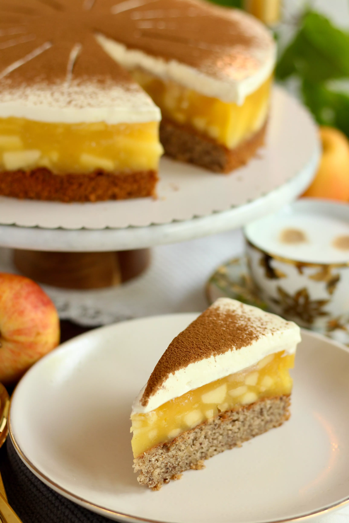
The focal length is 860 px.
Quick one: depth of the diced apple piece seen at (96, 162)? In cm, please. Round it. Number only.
64

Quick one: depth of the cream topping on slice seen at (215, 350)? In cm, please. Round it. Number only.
52

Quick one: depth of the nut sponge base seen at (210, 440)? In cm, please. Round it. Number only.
53

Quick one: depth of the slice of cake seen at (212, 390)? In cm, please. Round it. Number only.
53

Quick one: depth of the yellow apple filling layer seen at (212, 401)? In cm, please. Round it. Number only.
54

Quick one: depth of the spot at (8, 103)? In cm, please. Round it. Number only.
61

